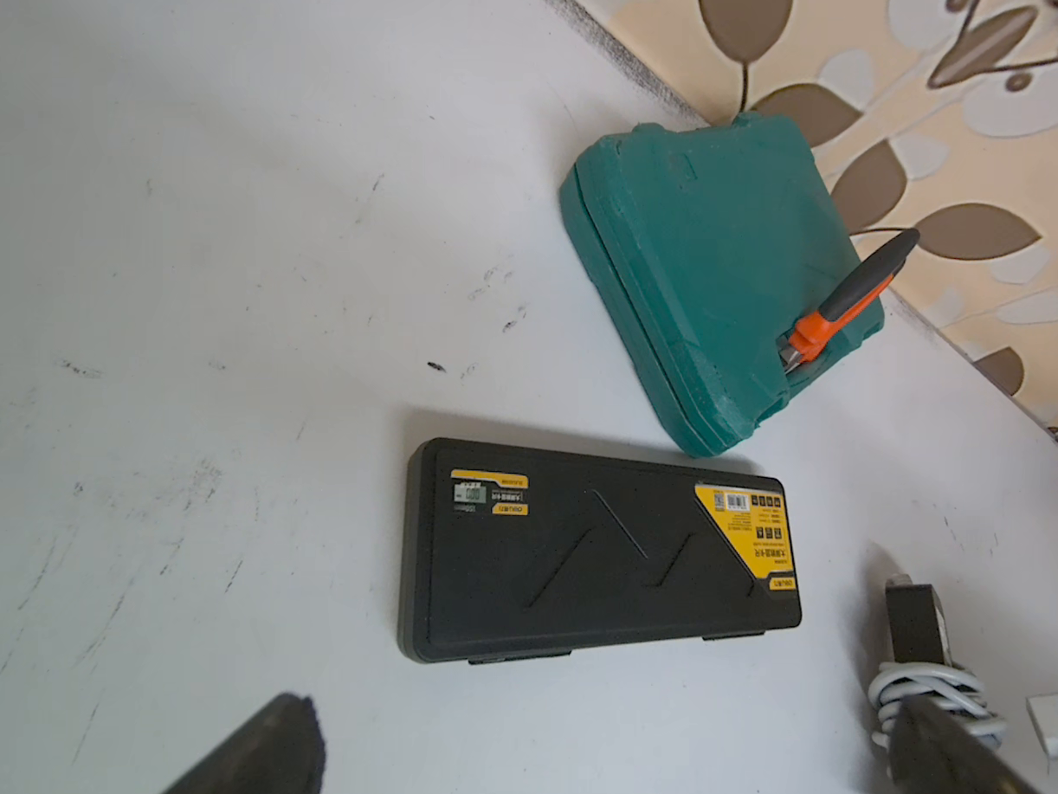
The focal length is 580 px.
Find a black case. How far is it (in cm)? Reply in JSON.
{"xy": [591, 555], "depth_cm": 28.6}
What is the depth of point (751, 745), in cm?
34.4
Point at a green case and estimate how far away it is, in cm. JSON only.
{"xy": [706, 230], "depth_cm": 36.5}
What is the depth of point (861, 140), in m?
0.524
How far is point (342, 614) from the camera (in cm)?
24.0
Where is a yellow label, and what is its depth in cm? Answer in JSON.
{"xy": [747, 515], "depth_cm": 35.8}
